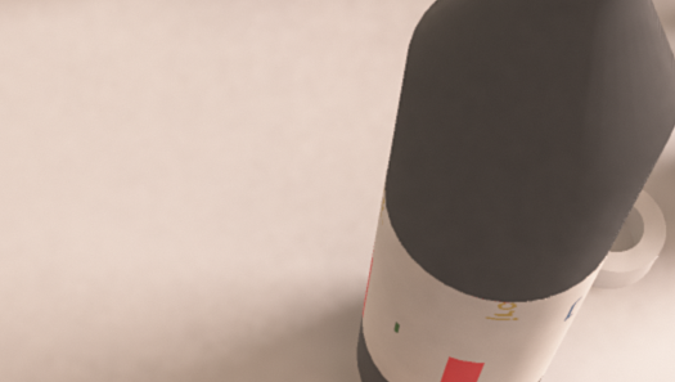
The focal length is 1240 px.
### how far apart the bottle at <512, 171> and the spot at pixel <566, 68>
0.037m

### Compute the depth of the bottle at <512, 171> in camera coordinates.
0.374m

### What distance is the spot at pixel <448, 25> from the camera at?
0.380m

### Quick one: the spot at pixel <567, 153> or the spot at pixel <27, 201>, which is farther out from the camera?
The spot at pixel <27, 201>

